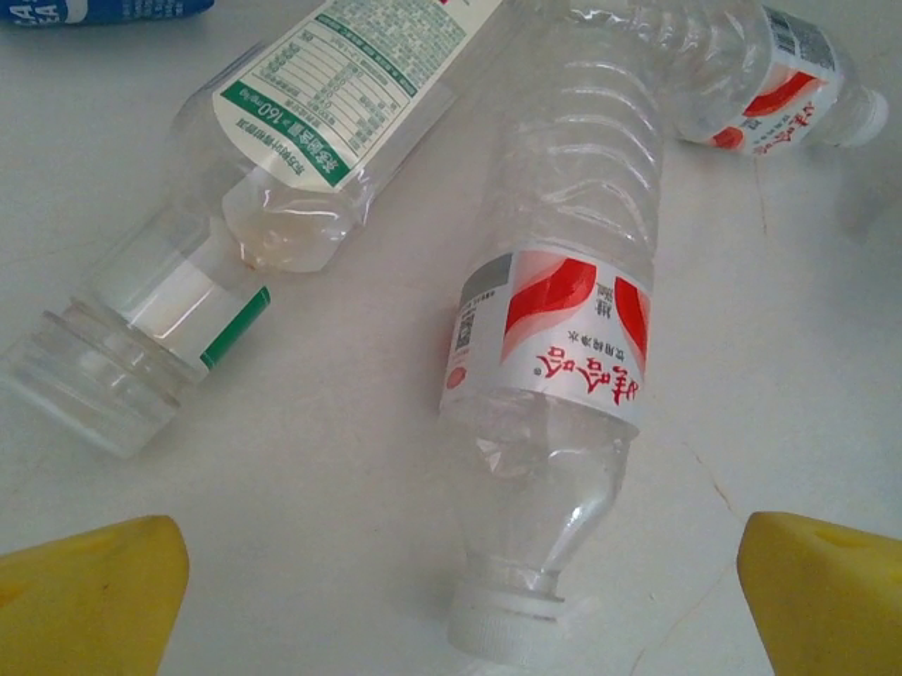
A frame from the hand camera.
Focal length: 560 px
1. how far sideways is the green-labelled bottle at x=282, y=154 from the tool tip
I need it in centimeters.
That's 4.7 centimetres to the left.
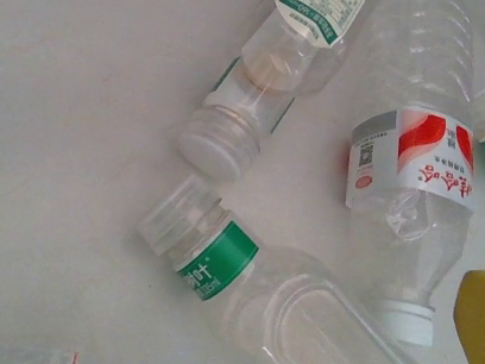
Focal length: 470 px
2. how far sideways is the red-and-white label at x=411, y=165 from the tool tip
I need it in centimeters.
That's 10.0 centimetres to the right.
